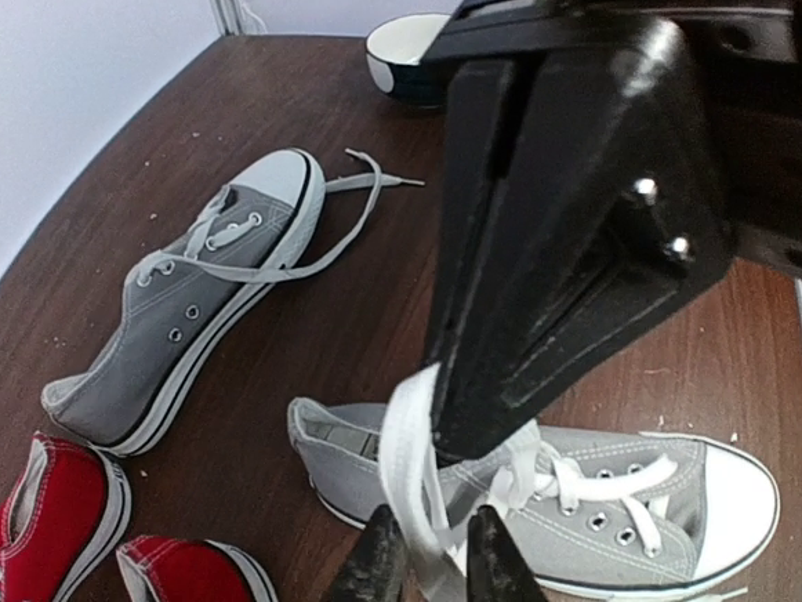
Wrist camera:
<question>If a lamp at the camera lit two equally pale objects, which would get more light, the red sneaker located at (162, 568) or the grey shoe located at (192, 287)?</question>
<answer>the red sneaker</answer>
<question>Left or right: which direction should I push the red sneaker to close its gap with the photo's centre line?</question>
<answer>right</answer>
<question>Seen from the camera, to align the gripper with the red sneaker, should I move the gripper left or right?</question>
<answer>left</answer>
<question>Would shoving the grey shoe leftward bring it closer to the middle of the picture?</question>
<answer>no</answer>
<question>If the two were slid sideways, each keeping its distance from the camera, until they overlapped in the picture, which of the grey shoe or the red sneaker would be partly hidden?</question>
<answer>the grey shoe</answer>
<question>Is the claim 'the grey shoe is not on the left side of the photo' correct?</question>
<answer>no</answer>
